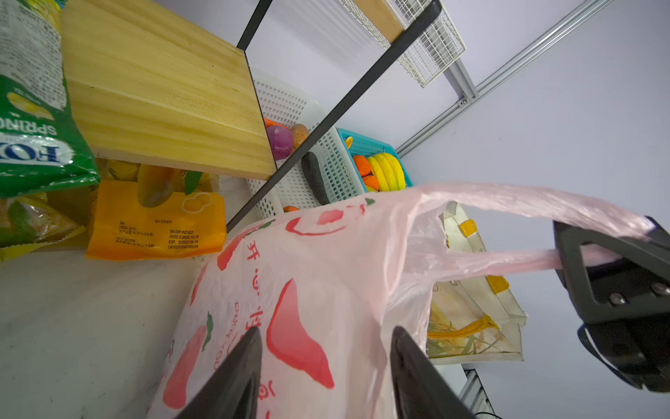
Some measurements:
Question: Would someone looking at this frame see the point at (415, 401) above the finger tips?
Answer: No.

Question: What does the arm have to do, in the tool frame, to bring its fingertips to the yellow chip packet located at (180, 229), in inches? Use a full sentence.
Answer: Measured from the fingertips in the gripper's own frame, the yellow chip packet located at (180, 229) lies 6.8 inches left, 2.3 inches down and 7.0 inches forward.

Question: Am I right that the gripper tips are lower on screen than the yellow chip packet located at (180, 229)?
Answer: Yes.

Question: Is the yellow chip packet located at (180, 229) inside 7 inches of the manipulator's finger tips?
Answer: no

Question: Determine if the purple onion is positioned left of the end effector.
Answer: yes

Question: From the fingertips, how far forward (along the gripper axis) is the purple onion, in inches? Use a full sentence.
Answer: For the fingertips to be even with the purple onion, the arm must advance 17.2 inches.

